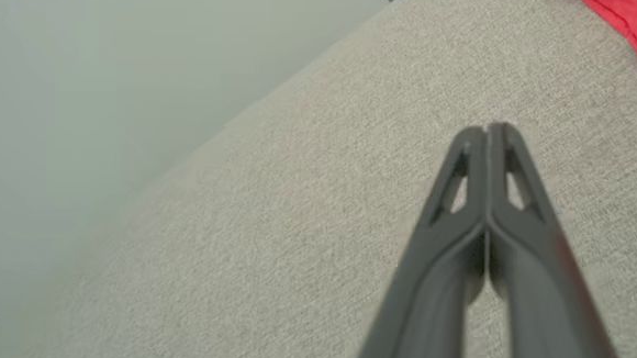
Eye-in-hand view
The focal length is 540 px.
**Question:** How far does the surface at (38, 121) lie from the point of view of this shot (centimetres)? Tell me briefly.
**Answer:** In this image, the depth of the surface at (38, 121) is roughly 92.5 cm.

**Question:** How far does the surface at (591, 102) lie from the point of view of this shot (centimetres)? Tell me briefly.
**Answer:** In this image, the depth of the surface at (591, 102) is roughly 20.8 cm.

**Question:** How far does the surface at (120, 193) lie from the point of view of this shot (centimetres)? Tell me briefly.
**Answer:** In this image, the depth of the surface at (120, 193) is roughly 101.1 cm.

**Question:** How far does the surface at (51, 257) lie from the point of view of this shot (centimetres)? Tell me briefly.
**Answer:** In this image, the depth of the surface at (51, 257) is roughly 110.7 cm.

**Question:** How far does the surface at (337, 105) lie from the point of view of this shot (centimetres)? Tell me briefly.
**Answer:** In this image, the depth of the surface at (337, 105) is roughly 37.3 cm.

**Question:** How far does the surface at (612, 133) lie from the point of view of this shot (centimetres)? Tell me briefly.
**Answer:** In this image, the depth of the surface at (612, 133) is roughly 19.3 cm.

